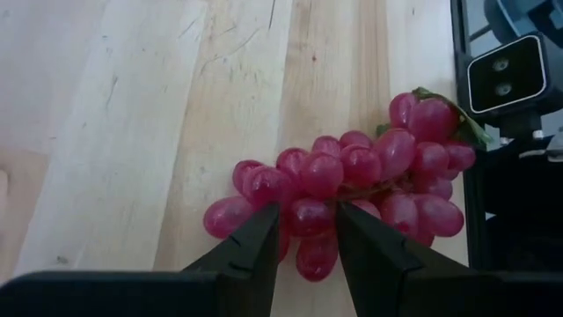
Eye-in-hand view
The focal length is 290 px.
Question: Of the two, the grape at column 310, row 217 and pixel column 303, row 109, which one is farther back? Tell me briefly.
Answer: pixel column 303, row 109

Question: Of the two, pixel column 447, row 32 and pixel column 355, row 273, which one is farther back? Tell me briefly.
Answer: pixel column 447, row 32

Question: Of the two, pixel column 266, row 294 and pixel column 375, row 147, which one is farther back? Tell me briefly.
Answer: pixel column 375, row 147

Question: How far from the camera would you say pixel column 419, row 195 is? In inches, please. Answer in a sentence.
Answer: I'd estimate 5.1 inches.

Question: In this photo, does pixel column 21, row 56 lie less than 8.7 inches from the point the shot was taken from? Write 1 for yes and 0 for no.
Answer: 1

